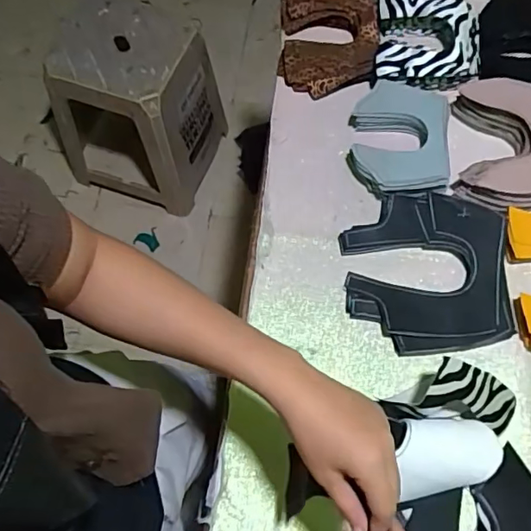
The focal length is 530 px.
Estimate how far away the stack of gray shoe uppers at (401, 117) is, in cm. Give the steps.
Edges: (398, 82), (398, 192)
True size ≈ 14.1 cm
Size in pixels = 192 - 82 = 110 px
Distance from the camera = focal length · true size / size in pixels = 530 · 14.1 / 110 = 67.9 cm
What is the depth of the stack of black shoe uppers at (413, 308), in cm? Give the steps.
Edges: (344, 284), (507, 284)
True size ≈ 18.9 cm
Size in pixels = 507 - 344 = 163 px
Distance from the camera = focal length · true size / size in pixels = 530 · 18.9 / 163 = 61.5 cm
